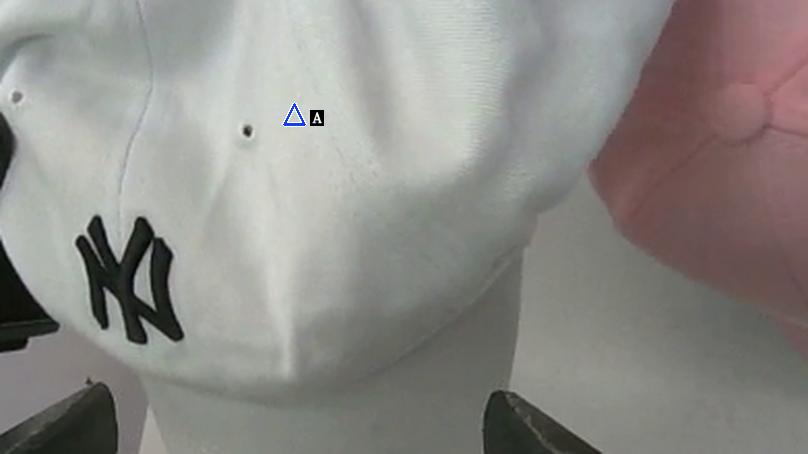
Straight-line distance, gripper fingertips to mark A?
8.2 cm
